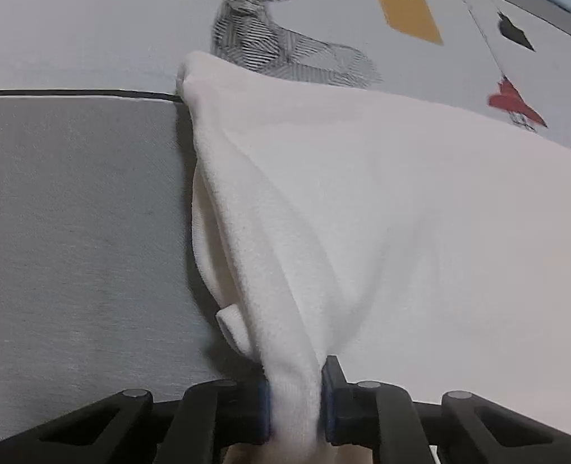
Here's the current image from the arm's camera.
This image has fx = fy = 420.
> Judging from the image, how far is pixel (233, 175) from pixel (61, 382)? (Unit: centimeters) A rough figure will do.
12 cm
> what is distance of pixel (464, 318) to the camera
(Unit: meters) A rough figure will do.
0.19 m
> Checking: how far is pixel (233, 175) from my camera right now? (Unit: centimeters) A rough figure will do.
16 cm
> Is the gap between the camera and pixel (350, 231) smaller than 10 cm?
Nope
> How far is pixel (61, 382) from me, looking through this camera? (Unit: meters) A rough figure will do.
0.16 m
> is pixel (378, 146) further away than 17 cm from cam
Yep
